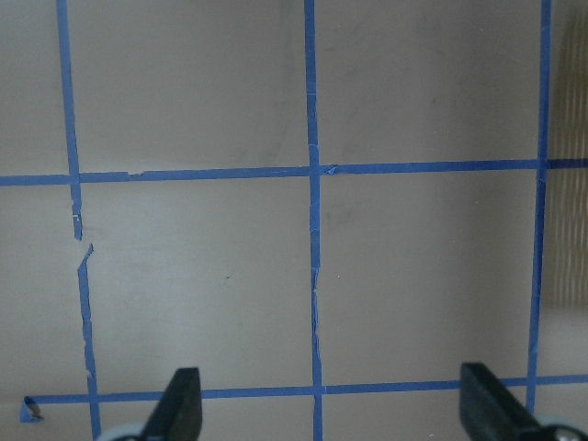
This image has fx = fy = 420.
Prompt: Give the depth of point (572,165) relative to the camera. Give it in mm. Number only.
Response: 441

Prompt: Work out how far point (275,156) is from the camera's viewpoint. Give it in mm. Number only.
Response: 432

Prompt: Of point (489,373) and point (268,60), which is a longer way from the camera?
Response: point (268,60)

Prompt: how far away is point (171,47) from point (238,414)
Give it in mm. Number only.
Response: 391

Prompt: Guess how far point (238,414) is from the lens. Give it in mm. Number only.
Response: 465

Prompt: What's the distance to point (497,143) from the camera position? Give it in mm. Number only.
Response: 436

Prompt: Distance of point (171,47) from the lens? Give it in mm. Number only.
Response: 416

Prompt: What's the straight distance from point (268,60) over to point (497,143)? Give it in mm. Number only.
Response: 248

